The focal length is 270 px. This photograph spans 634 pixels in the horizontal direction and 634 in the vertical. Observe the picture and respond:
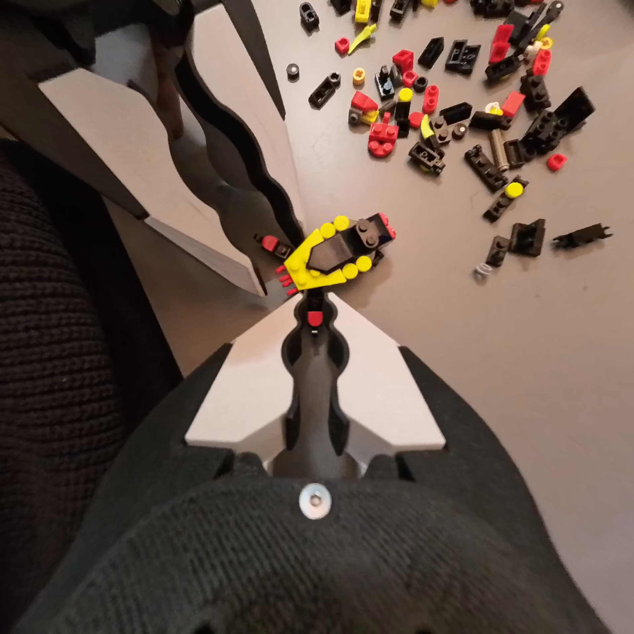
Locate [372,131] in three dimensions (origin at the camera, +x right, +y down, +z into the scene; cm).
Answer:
(3.3, -10.9, 15.6)

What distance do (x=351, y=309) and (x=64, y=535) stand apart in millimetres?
146

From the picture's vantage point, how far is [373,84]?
0.166 meters

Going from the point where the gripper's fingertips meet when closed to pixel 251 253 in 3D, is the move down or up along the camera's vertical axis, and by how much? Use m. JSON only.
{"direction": "up", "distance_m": 0.024}

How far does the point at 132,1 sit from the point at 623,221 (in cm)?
24.5

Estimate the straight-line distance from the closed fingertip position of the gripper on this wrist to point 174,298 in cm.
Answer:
8.7

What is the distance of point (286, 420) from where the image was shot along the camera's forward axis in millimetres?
69

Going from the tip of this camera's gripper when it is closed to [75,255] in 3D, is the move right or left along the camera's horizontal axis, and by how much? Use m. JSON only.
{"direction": "left", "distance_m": 0.139}

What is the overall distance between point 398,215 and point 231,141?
97mm

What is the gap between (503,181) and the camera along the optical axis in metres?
0.152

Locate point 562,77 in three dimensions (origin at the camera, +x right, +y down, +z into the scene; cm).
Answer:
(14.6, -14.3, 15.8)

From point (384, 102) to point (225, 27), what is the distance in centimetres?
10.4

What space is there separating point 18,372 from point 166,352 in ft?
0.220

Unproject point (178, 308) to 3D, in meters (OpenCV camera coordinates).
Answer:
(-0.084, -0.005, 0.161)

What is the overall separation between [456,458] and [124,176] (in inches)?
5.09

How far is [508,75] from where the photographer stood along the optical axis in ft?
0.523

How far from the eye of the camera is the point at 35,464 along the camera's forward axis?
0.103 m

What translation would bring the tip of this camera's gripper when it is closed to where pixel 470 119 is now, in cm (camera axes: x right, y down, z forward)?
(9.2, -10.4, 0.7)

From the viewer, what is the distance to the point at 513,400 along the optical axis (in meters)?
0.146

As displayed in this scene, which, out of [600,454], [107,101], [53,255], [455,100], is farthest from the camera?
[455,100]

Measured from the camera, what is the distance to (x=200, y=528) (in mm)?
46

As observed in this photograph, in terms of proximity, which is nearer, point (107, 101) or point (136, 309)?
point (107, 101)

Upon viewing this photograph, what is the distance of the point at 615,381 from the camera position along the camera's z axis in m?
0.143

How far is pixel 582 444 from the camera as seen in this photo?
0.141 meters

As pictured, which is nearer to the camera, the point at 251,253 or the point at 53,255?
the point at 53,255

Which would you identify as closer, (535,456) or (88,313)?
(88,313)

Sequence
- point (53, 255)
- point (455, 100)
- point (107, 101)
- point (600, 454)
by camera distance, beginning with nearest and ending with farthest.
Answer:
point (107, 101) < point (53, 255) < point (600, 454) < point (455, 100)
